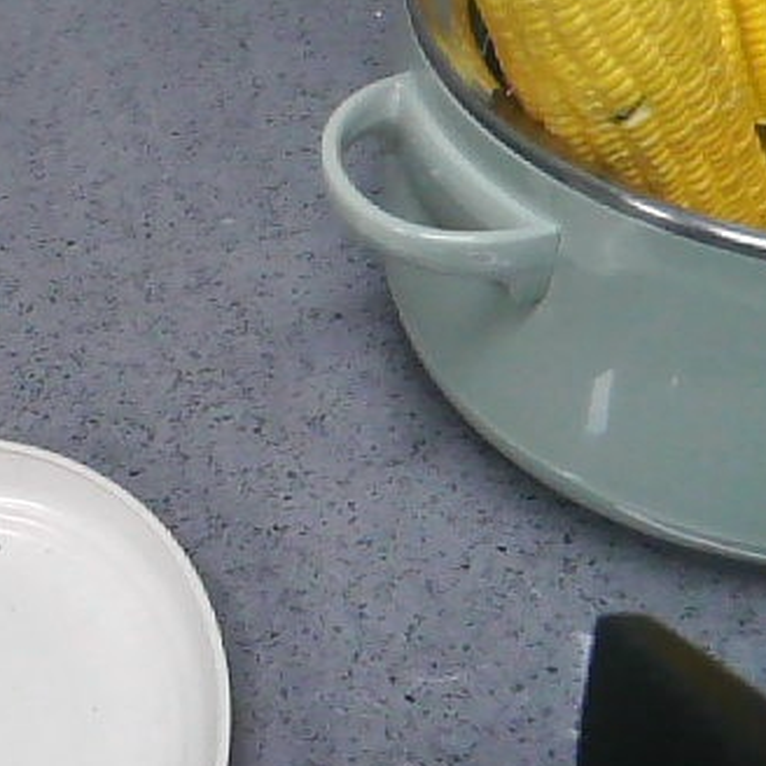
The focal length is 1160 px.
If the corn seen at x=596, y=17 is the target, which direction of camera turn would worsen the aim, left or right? Left
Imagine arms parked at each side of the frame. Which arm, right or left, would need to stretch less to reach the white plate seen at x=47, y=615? Left
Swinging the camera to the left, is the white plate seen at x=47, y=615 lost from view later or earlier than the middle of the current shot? Later
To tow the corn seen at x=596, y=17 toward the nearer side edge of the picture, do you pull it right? Yes
